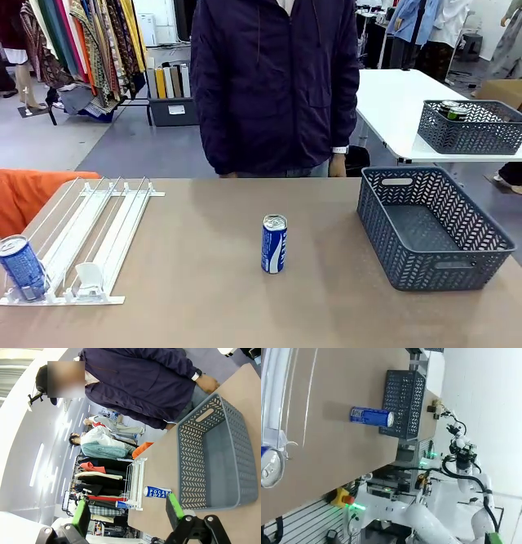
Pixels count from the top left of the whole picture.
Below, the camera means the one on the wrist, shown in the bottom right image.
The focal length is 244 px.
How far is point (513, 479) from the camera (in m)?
4.252
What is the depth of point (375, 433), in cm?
97.8
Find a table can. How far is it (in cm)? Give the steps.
Position in the image: (371, 416)
Opposite edges: (349, 414), (393, 419)
Apparent size = sqrt((393 - 349)^2 + (419 - 414)^2) = 44 px
True size ≈ 14.3 cm
Depth = focal length * true size / apparent size = 244 * 14.3 / 44 = 79.3 cm
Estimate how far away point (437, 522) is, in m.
1.083
